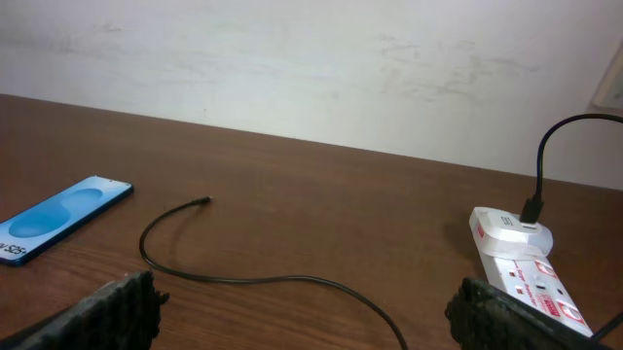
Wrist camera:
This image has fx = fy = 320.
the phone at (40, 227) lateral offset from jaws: 30.0 centimetres to the left
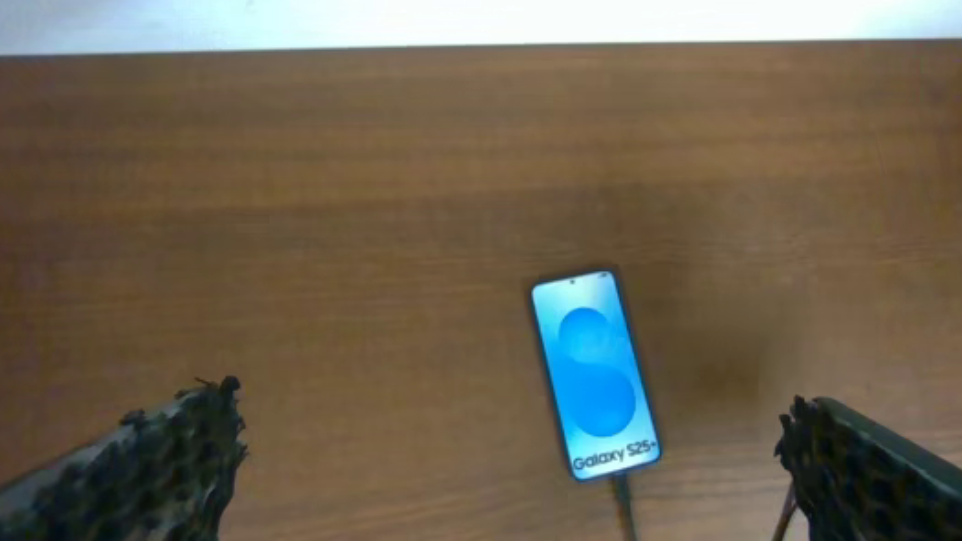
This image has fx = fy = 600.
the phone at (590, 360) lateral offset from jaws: 5.4 centimetres to the right
